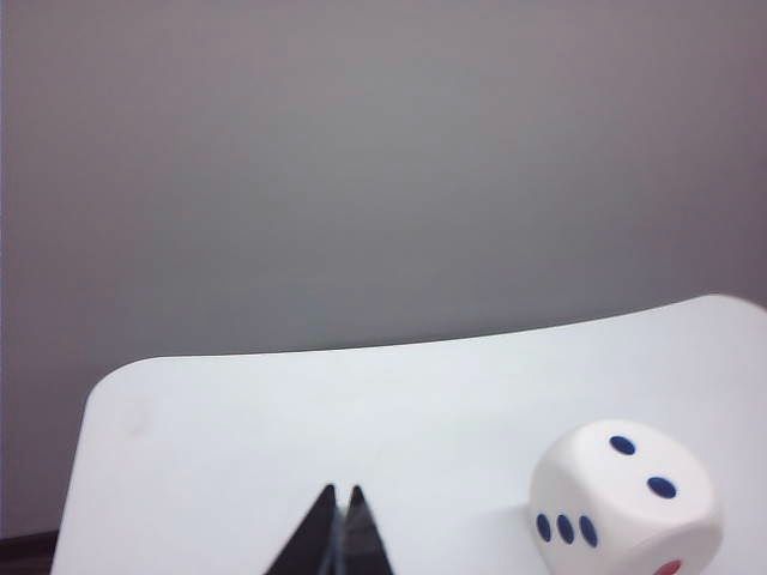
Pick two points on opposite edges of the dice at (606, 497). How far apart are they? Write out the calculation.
Real size ≈ 10.7 cm
Opposite edges: (529, 497), (716, 497)
Apparent size = 716 − 529 = 187 px
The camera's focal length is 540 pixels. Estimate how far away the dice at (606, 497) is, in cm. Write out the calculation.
Depth = focal length × real size ÷ apparent size = 540 × 10.7 ÷ 187 = 30.9 cm
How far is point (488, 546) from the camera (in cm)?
34.5
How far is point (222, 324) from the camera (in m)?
0.86
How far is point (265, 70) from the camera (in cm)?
68.3
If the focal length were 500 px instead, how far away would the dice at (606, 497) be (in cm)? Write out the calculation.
Depth = focal length × real size ÷ apparent size = 500 × 10.7 ÷ 187 = 28.6 cm
